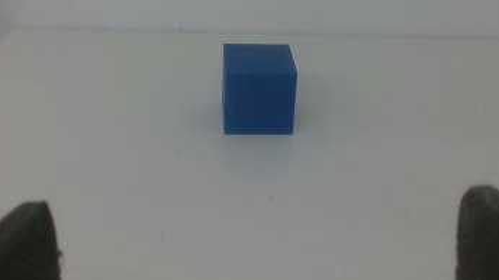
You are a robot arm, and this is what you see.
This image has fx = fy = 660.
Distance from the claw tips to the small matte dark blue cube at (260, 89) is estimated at 0.351 metres.
